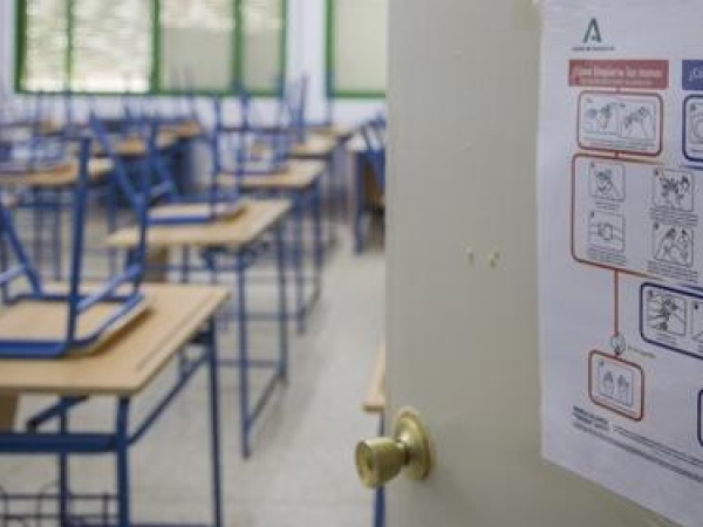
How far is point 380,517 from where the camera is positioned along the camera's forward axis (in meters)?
2.02

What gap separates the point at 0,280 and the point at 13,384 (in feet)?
1.32

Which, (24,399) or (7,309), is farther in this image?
(24,399)

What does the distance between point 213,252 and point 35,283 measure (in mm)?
1240

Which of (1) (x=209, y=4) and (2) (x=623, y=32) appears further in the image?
(1) (x=209, y=4)

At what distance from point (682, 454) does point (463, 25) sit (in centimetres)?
38

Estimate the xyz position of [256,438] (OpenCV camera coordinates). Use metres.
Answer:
(-0.32, 0.59, 3.43)

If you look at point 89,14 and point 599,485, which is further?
point 89,14

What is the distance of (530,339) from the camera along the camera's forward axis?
775 millimetres

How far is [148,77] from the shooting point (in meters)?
8.72

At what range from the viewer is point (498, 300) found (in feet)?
2.66

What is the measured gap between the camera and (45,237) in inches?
269

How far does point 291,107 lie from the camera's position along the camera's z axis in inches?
266

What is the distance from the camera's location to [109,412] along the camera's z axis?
12.0 ft

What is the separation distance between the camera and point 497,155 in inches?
31.2

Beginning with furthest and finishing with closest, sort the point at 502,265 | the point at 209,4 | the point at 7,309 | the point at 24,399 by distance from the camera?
the point at 209,4
the point at 24,399
the point at 7,309
the point at 502,265

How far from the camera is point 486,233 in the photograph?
0.82 m

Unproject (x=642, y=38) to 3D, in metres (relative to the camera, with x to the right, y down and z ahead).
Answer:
(0.18, -0.14, 0.64)

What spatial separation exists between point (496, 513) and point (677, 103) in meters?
0.39

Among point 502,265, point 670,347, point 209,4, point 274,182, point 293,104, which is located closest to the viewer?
point 670,347

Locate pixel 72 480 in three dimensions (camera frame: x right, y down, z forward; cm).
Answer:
(-84, 65, 308)

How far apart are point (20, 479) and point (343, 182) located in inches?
213

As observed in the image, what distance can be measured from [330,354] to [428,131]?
11.6 ft
